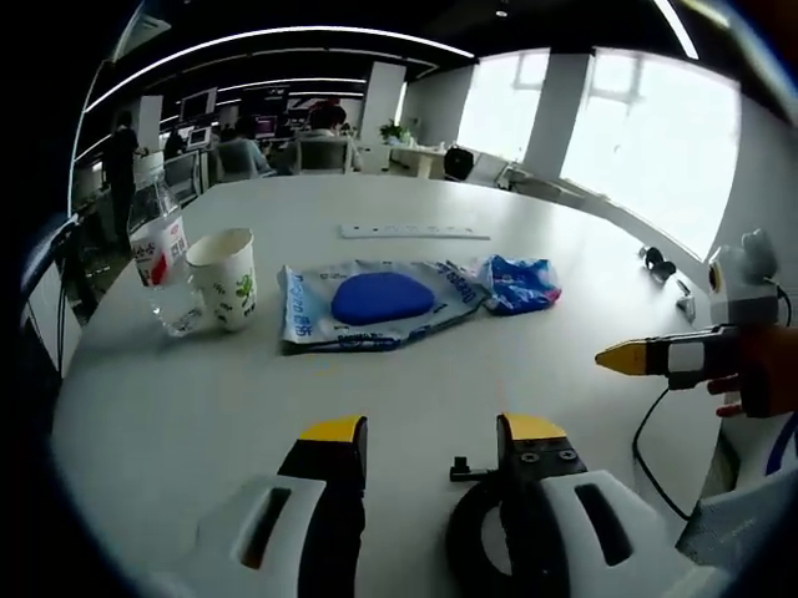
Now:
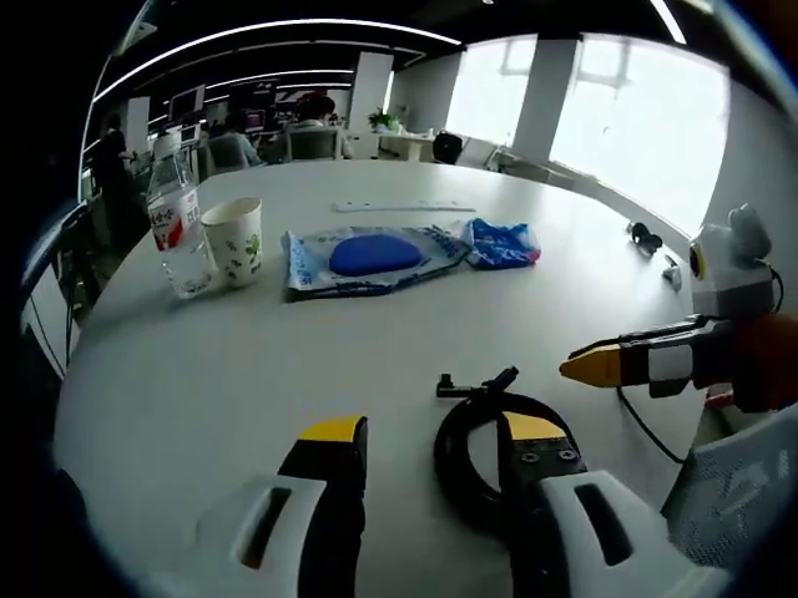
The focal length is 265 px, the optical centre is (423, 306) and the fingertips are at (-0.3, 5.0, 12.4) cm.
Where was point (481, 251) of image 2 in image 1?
[500, 293]
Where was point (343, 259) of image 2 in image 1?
[347, 304]
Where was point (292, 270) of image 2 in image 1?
[288, 318]
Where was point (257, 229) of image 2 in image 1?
[249, 268]
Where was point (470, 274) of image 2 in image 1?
[487, 321]
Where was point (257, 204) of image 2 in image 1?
[249, 238]
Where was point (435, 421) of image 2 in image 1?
[447, 505]
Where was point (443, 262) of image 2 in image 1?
[459, 309]
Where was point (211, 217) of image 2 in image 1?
[197, 254]
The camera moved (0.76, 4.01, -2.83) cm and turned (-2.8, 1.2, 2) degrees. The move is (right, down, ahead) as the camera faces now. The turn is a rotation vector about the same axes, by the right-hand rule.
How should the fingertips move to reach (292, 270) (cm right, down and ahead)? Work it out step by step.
Match in image 1: (288, 318)
Lens distortion: too large to triangulate
Depth: about 24.1 cm
Right of the camera: about -13.2 cm
Down from the camera: about -3.6 cm
From the fingertips = (right, down, depth) - fingertips = (-13.2, -3.6, 24.1) - (-0.3, 5.0, 12.4) = (-12.9, -8.6, 11.7) cm
Between the fingers? no
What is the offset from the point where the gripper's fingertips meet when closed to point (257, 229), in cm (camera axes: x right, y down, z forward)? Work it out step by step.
Match in image 1: (249, 268)
Lens distortion: too large to triangulate
Depth: about 21.8 cm
Right of the camera: about -16.6 cm
Down from the camera: about -7.7 cm
From the fingertips = (right, down, depth) - fingertips = (-16.6, -7.7, 21.8) - (-0.3, 5.0, 12.4) = (-16.3, -12.7, 9.4) cm
Between the fingers? no
